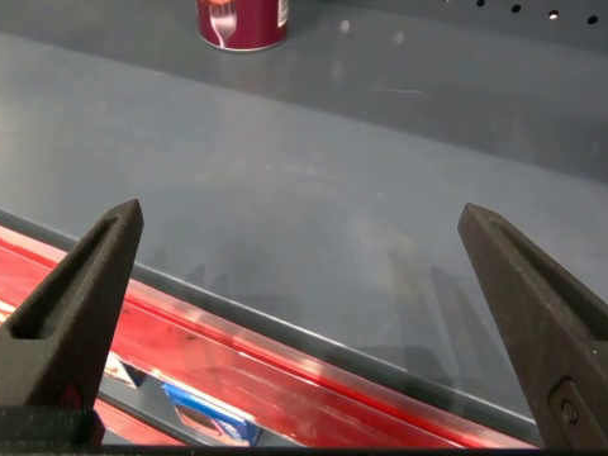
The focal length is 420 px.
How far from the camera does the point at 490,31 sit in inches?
12.22

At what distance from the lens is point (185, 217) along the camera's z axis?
0.189 meters

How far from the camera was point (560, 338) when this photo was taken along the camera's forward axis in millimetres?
83

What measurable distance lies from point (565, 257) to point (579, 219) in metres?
0.026

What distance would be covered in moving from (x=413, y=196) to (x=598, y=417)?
0.457 feet

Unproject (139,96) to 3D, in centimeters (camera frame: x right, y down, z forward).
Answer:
(-10.0, -8.0, 24.5)

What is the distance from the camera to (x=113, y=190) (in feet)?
0.643

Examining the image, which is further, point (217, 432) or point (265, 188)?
point (217, 432)

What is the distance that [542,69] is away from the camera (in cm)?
28.1

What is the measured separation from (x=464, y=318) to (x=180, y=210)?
0.130 meters

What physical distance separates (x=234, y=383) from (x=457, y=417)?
8.4cm

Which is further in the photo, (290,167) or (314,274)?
(290,167)

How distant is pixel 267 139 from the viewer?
0.226 metres

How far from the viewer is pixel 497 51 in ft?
0.965

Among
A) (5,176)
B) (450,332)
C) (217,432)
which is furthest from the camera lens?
(217,432)

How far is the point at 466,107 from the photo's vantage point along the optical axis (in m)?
0.252

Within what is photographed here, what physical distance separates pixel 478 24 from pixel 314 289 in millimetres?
261

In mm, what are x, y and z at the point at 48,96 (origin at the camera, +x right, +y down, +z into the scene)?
(-156, -80, 240)

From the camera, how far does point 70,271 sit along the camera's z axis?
8.7 centimetres

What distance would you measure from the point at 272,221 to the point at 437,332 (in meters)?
0.083

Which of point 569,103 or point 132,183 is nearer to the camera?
point 132,183

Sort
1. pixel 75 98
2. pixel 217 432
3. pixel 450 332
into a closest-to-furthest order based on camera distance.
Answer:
pixel 450 332 → pixel 75 98 → pixel 217 432

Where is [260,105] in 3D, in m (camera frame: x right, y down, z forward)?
(-0.027, -0.072, 0.244)
